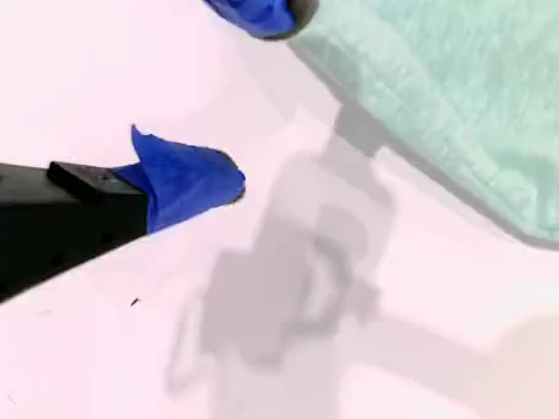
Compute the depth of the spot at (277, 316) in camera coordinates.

About 167 mm.

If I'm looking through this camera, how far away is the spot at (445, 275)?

Approximately 144 mm.

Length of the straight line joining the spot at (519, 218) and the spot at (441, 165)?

approx 25 mm

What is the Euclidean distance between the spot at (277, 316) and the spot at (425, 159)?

I'd say 72 mm.

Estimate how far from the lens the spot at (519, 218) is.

I'd say 133 mm.

